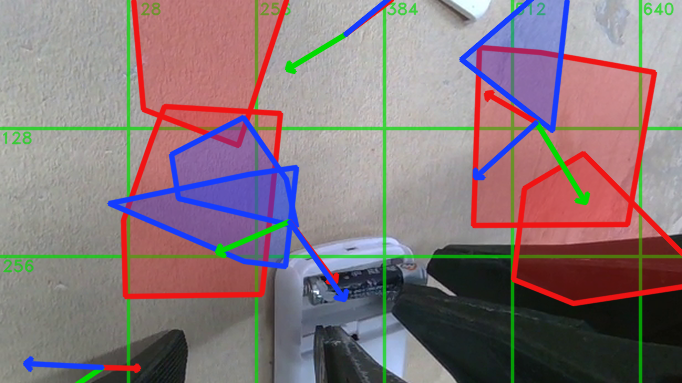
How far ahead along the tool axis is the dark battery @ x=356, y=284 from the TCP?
0.022 metres
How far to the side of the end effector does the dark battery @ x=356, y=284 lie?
right by 0.034 metres
